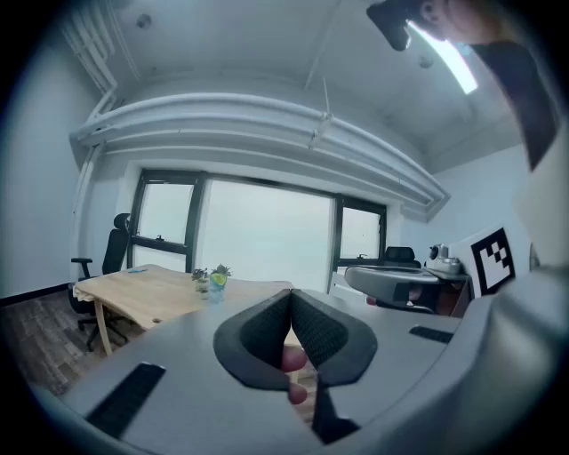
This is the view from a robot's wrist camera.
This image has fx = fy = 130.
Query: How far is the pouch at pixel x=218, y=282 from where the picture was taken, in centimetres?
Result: 59.8 centimetres
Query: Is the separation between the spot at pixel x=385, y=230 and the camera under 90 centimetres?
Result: No
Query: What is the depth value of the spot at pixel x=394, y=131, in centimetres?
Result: 154.2 centimetres
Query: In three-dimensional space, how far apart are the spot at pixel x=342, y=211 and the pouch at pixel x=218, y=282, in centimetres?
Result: 158.7 centimetres
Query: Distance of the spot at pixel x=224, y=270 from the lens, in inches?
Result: 34.1 inches
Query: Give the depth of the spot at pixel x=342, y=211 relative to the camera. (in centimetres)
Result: 167.2 centimetres
